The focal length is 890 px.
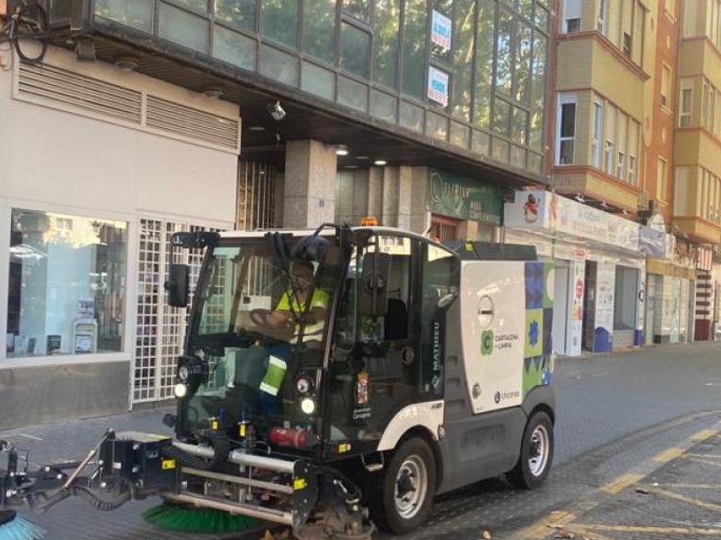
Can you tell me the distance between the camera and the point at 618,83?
90.3 ft

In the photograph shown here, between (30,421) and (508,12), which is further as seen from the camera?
(508,12)

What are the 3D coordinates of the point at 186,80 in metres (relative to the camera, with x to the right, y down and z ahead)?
(-2.22, -2.42, 11.24)

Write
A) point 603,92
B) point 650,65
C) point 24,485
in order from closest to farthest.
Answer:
point 24,485, point 603,92, point 650,65

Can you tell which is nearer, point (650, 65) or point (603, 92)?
point (603, 92)

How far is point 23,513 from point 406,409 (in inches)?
114

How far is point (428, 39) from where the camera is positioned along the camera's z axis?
15603mm

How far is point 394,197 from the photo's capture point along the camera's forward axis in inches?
680

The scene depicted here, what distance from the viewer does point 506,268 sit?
300 inches

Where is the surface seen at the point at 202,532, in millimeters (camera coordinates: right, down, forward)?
(-1123, 1877, 6188)

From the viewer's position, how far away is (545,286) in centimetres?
837

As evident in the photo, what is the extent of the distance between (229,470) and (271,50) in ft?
24.8

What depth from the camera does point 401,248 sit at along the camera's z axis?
631 cm

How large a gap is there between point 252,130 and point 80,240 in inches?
174

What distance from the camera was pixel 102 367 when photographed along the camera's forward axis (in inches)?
417

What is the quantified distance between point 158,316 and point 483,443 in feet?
18.4

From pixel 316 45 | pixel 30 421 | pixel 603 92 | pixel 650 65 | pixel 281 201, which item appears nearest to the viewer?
pixel 30 421

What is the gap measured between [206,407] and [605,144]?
22.8 meters

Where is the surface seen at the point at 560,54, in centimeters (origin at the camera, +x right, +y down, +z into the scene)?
(559, -605, 2579)

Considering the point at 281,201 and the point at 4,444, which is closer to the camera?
the point at 4,444

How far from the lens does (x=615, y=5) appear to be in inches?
1080

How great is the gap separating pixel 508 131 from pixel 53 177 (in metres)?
11.2

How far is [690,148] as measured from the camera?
120ft
